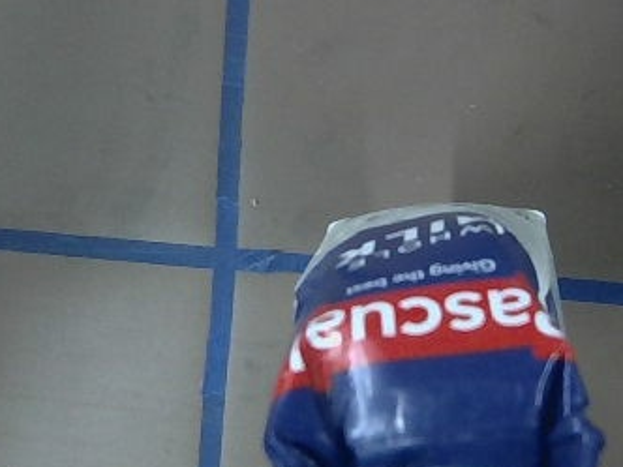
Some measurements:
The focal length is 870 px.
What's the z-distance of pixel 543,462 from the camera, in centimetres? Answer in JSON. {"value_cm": 13.6}
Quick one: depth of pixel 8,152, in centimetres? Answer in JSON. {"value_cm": 39.9}
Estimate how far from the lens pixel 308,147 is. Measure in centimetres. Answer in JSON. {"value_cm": 38.2}
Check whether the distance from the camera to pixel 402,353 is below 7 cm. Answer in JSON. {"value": false}
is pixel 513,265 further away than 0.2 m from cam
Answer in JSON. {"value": false}
